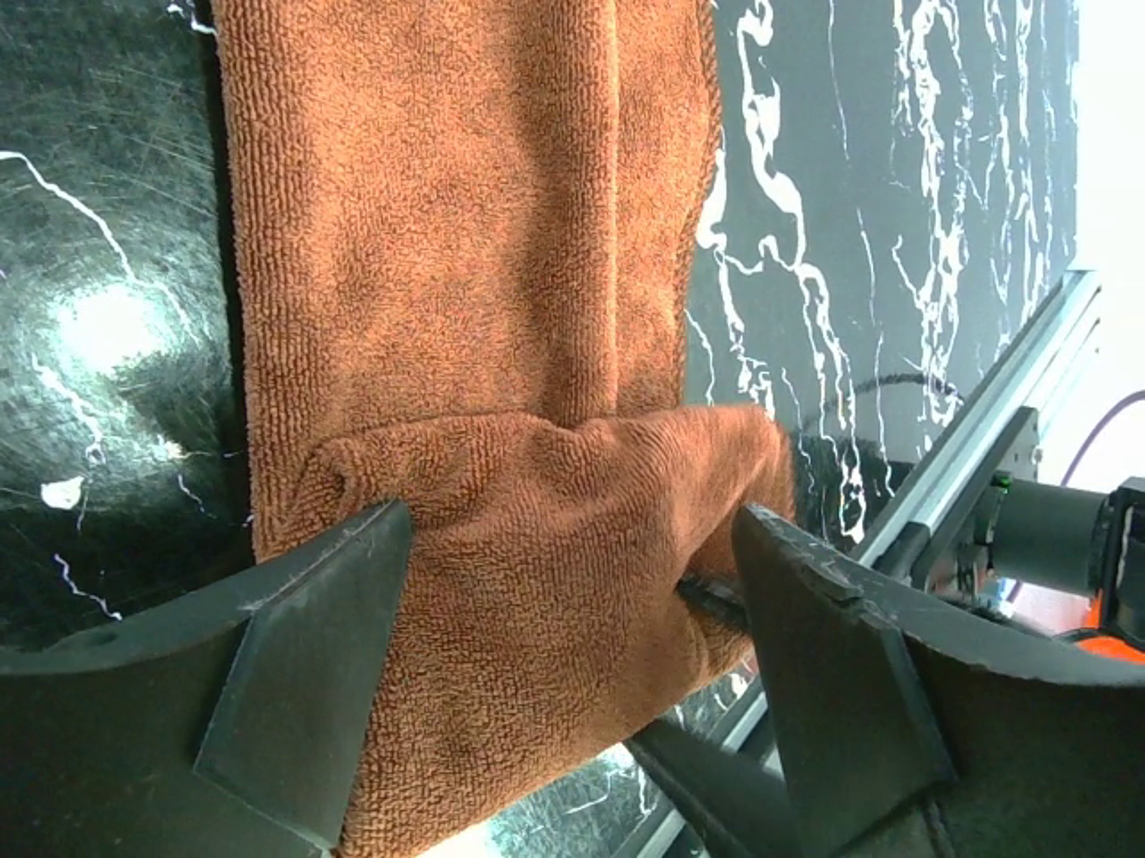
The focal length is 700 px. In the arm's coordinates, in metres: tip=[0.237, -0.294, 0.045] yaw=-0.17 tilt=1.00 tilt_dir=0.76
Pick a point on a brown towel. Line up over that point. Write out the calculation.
Brown towel: pixel (471, 179)
Where the gripper would land: (545, 519)
Offset right in the picture ~ -0.003 m
Offset up in the picture ~ 0.077 m
Picture right, in the arm's axes = (cos(yaw), sin(yaw)) = (cos(-0.17), sin(-0.17)) = (0.986, -0.169)
Picture up, in the arm's axes = (-sin(yaw), cos(yaw)) = (0.169, 0.986)
Move = offset right * picture right + offset up * picture up = -0.003 * (0.986, -0.169) + 0.077 * (0.169, 0.986) = (0.010, 0.076) m
Goal = tip + move = (0.237, -0.294) + (0.010, 0.076) = (0.247, -0.218) m
Distance to move = sqrt(0.010**2 + 0.076**2) = 0.077 m
Lined up already (within 0.02 m)? 0.077 >= 0.02, so no
